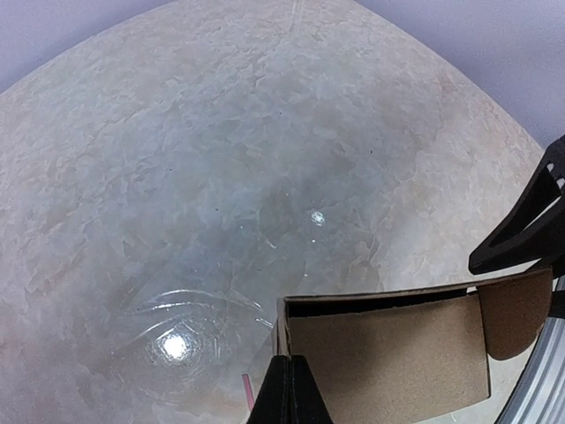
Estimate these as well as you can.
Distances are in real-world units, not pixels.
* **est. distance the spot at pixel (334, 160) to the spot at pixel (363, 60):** 193 mm.
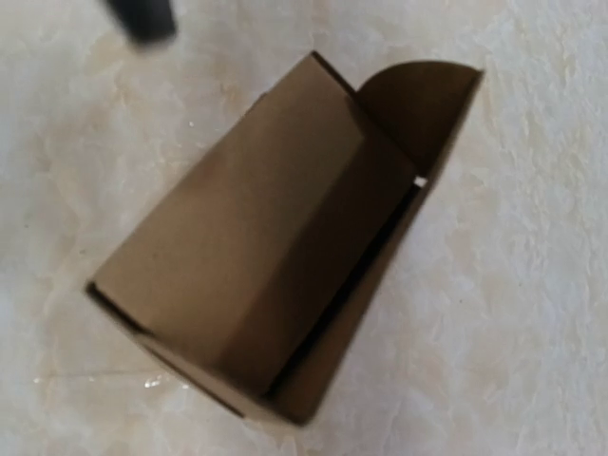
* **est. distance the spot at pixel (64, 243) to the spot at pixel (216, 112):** 103 mm.
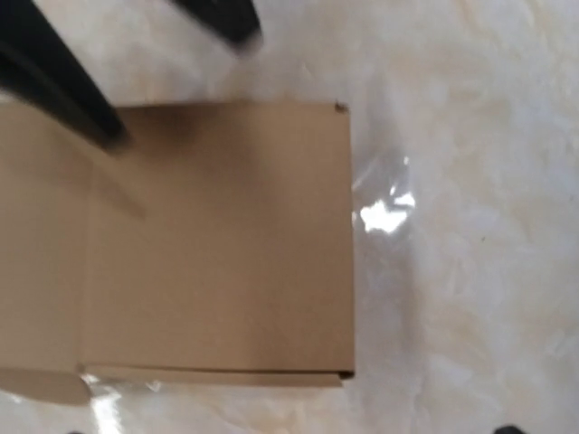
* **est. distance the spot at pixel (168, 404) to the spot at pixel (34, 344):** 82 mm.
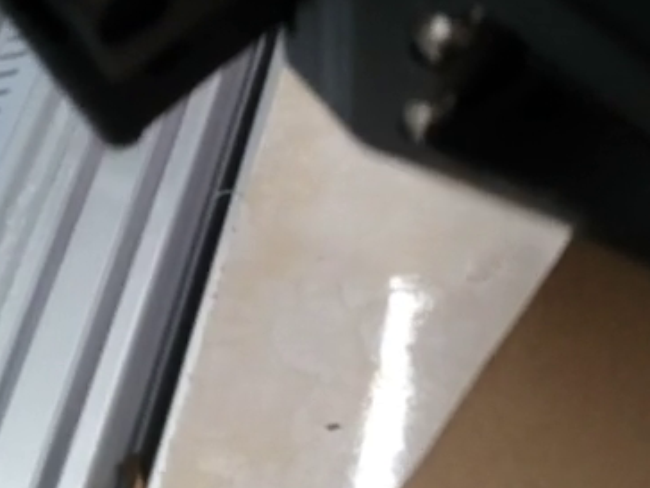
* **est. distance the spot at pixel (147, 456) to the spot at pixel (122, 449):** 8 mm.
